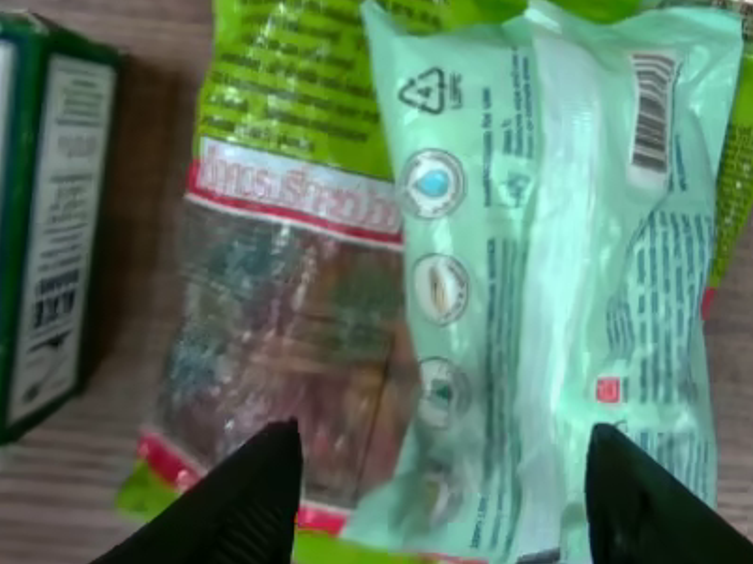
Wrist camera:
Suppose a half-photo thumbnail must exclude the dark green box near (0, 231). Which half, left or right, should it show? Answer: right
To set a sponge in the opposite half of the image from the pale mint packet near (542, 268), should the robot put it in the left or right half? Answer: left
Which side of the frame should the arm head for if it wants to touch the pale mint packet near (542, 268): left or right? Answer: right
